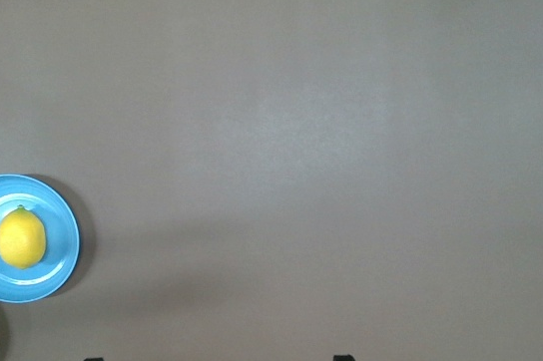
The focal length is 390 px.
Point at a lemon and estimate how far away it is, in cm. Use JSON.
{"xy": [21, 236], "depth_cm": 54.5}
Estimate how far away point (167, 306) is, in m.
0.62
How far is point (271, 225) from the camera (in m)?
0.61
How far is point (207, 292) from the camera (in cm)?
61.8
